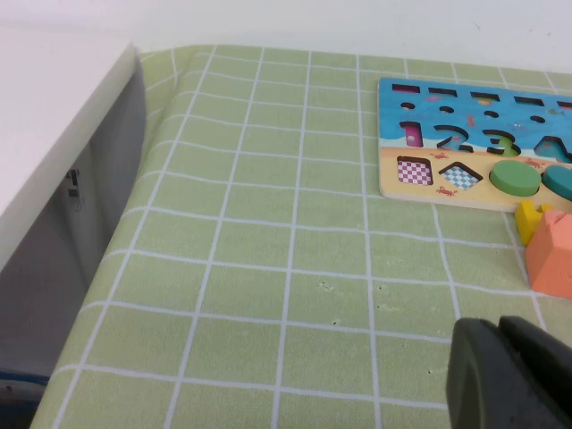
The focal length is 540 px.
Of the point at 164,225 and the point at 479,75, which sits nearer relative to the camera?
the point at 164,225

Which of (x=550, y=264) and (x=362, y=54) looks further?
(x=362, y=54)

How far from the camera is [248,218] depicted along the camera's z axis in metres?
0.38

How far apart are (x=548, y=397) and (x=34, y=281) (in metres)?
0.74

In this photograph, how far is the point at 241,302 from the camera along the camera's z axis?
1.041 ft

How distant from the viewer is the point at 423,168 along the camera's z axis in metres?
0.43

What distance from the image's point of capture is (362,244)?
362mm

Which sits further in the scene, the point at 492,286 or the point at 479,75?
the point at 479,75

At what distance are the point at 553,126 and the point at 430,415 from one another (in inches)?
13.13

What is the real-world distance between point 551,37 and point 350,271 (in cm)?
40.7

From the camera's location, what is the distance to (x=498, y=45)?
59.1cm

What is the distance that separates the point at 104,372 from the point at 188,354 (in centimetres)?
4.2

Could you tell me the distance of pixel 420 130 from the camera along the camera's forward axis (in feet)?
1.54

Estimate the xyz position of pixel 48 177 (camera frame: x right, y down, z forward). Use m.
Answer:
(-0.185, -0.032, 0.423)

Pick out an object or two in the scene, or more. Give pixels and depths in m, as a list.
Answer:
- white ledge (54, 135): 0.443 m

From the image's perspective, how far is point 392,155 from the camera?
43.8 cm

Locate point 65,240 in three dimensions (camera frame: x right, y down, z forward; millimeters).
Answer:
(-284, 29, 699)

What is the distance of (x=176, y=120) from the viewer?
0.47 metres
